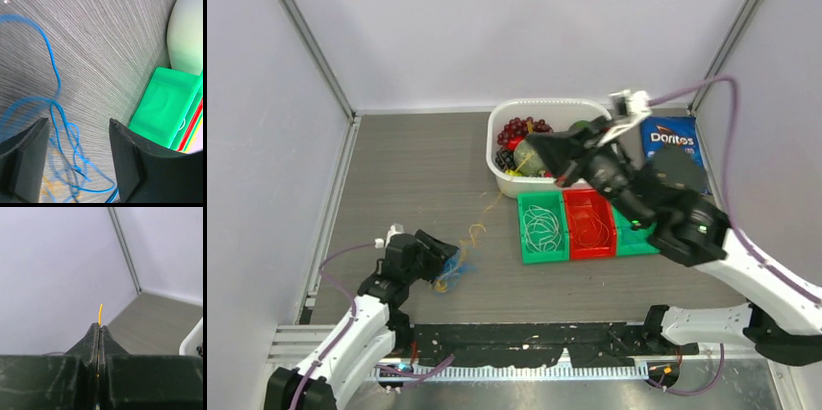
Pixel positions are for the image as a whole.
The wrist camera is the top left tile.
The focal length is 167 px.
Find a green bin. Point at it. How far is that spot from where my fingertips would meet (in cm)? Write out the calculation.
Where the fingertips would meet: at (78, 122), depth ≈ 14.9 cm
Green bin: at (166, 110), depth ≈ 28.0 cm
Forward = object depth - fingertip depth = 28.0 - 14.9 = 13.1 cm
Right of the fingertips ≈ 14.7 cm
Down from the fingertips ≈ -0.5 cm
Total distance = √(forward² + right² + down²) = √(13.1² + 14.7² + (-0.5)²) = 19.7 cm
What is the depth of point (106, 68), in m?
0.20
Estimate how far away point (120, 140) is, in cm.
10.8
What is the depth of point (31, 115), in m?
0.15
